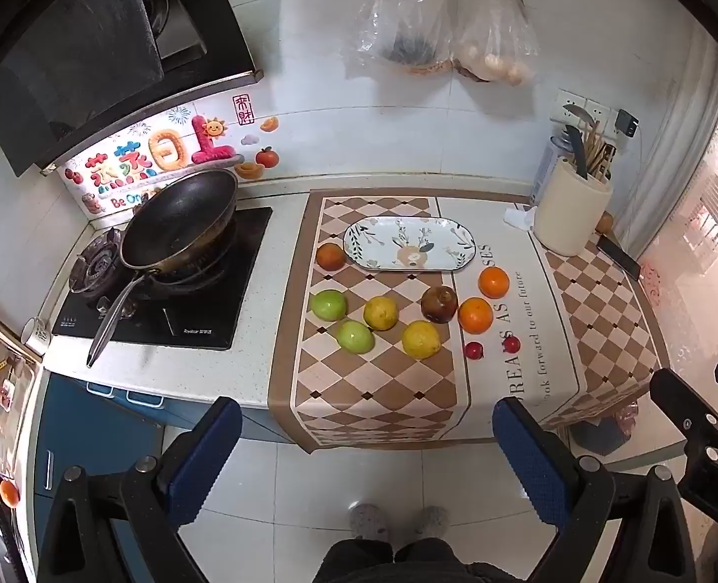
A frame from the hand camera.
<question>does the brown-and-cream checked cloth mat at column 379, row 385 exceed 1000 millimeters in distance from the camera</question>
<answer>No.</answer>
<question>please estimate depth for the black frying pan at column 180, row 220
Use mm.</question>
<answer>Roughly 655 millimeters.</answer>
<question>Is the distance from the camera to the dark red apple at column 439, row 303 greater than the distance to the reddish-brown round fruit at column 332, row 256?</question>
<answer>No.</answer>
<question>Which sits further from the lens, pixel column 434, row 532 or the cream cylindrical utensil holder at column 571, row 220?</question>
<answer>Pixel column 434, row 532, it's more distant.</answer>
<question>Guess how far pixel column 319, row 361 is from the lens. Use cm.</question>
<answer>Estimated at 50.6 centimeters.</answer>
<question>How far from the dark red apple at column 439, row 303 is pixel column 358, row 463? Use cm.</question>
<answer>My estimate is 86.8 centimeters.</answer>
